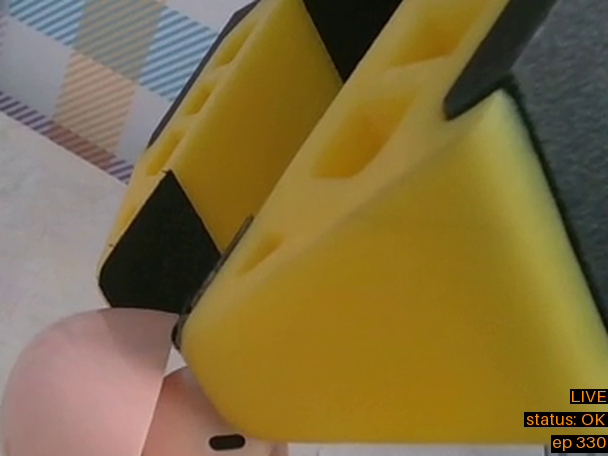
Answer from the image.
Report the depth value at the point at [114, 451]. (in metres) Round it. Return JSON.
{"result_m": 0.06}
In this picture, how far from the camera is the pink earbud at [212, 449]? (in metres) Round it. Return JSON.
{"result_m": 0.07}
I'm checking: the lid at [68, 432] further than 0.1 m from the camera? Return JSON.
{"result": false}
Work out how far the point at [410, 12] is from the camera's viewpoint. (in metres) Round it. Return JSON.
{"result_m": 0.07}
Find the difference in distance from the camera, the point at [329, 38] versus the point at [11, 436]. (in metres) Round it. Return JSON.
{"result_m": 0.05}
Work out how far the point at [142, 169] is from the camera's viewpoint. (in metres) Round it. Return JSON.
{"result_m": 0.12}
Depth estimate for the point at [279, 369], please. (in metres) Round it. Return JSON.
{"result_m": 0.07}
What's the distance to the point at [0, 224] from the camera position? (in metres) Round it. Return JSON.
{"result_m": 0.53}
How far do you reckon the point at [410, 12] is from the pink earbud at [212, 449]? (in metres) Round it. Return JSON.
{"result_m": 0.05}
